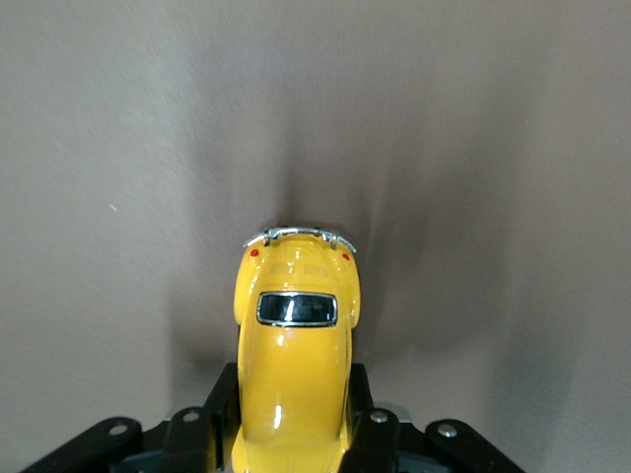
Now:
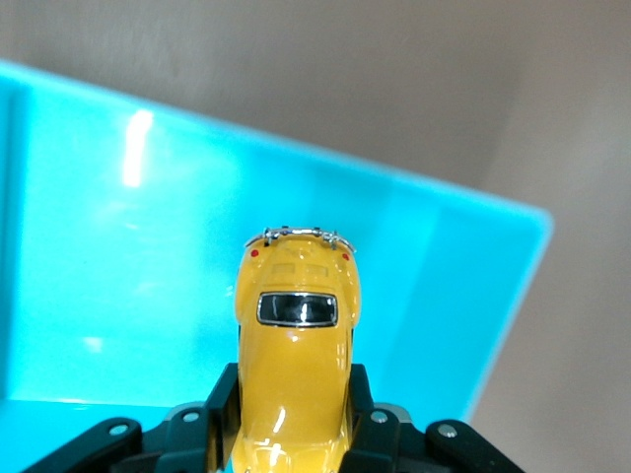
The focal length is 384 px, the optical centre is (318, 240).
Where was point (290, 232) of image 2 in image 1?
moved
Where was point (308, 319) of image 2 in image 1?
moved
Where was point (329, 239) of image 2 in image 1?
moved
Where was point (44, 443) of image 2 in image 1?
out of view
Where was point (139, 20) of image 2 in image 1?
out of view
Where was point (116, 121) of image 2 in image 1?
out of view
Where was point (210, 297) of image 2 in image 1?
out of view
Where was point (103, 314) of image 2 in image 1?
out of view
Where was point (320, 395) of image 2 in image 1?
moved
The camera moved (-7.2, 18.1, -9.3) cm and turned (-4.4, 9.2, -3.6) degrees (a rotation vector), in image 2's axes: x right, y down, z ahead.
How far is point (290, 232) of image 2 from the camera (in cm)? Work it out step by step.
Same point in image 1: it moved, so can't triangulate
Depth ≈ 14.7 cm
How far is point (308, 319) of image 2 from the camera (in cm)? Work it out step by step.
Same point in image 1: it moved, so can't triangulate
Depth ≈ 12.7 cm
